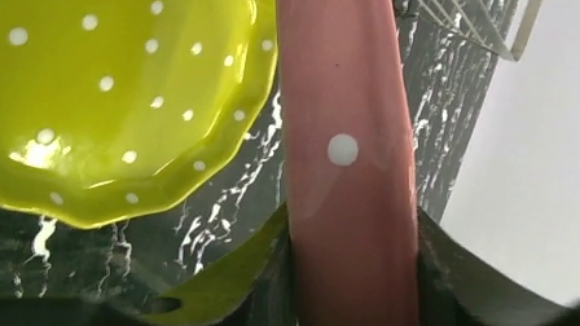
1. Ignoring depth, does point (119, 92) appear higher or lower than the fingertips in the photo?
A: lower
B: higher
B: higher
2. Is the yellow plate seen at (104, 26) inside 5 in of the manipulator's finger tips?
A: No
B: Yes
A: No
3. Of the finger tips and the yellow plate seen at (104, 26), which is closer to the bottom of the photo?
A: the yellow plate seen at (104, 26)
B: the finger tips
B: the finger tips
